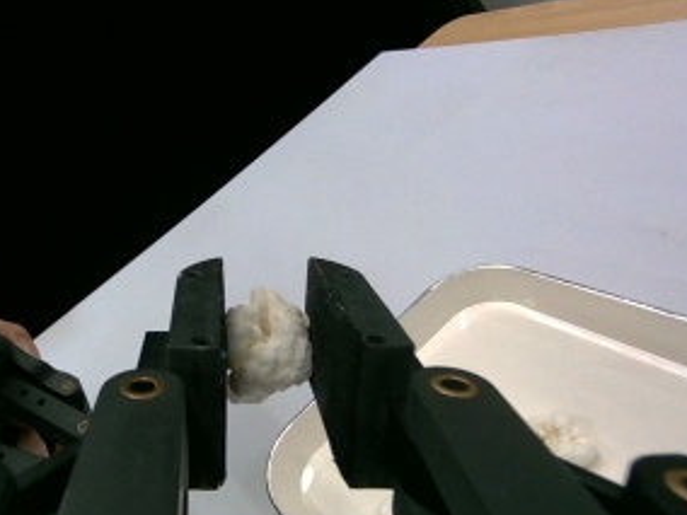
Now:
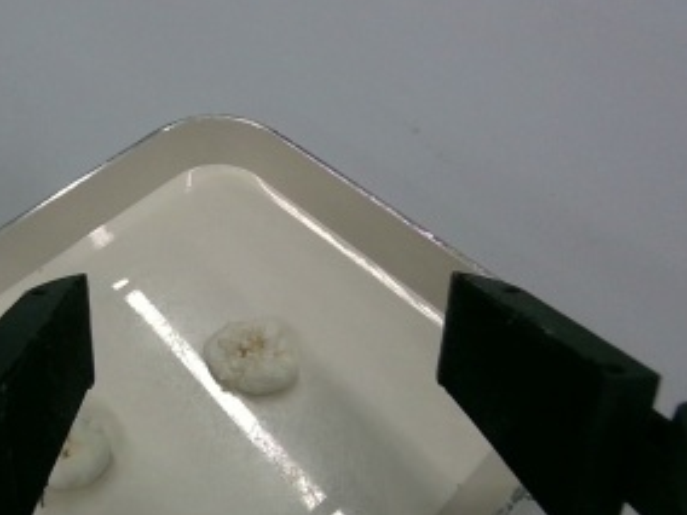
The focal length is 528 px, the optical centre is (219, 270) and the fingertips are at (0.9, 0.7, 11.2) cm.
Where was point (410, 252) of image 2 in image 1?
[683, 339]
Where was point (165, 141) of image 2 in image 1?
[435, 296]
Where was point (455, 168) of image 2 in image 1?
out of view
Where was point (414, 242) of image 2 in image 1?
[682, 330]
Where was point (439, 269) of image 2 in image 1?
out of view
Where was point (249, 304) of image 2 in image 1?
[537, 403]
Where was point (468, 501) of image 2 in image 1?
out of view
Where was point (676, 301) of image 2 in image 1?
out of view
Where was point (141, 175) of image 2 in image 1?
[423, 324]
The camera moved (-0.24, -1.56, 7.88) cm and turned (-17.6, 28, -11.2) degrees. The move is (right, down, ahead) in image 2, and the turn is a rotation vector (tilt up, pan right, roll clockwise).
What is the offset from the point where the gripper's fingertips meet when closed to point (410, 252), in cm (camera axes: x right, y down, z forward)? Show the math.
In image 1: (683, 339)
Lens distortion: small
Without the rotation = (683, 339) rotated by (17.6, -28, 11.2) degrees = (340, 223)
Disparity in x = 340 − 410 = -70 px
Pixels from centre = 340 − 219 = 121 px
Depth = (focal length × move right − pixels from centre × move ahead) ÷ disparity = (528 × (-0.24) − 121 × 7.88) ÷ (-70) = (-126.72 − 953.48) ÷ (-70) = -1080.2 ÷ (-70) = 15.4 cm
Right of the camera = (x − centre x) × depth ÷ focal length = (410 − 219) × 15.4 ÷ 528 = 5.6 cm
Down from the camera = (y − centre y) × depth ÷ focal length = (252 − 270) × 15.4 ÷ 528 = -0.5 cm
Offset = (right, down, depth) − fingertips = (5.6, -0.5, 15.4) − (0.9, 0.7, 11.2) = (4.7, -1.2, 4.2) cm
Is that point where the fingertips would close? no
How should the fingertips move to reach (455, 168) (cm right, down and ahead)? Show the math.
In image 1: out of view, so can't triangulate
Depth ≈ 19.0 cm
Right of the camera = (x − centre x) × depth ÷ focal length = (455 − 219) × 19.0 ÷ 528 = 8.5 cm
Down from the camera = (y − centre y) × depth ÷ focal length = (168 − 270) × 19.0 ÷ 528 = -3.7 cm
Offset = (right, down, depth) − fingertips = (8.5, -3.7, 19.0) − (0.9, 0.7, 11.2) = (7.6, -4.4, 7.8) cm
Is that point where the fingertips would close? no
